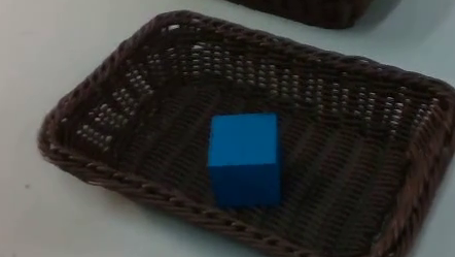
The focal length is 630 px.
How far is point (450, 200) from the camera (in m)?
0.490
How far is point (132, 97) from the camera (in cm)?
54.0
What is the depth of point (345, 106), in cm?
52.1
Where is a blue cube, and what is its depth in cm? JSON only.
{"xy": [244, 160], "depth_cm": 44.4}
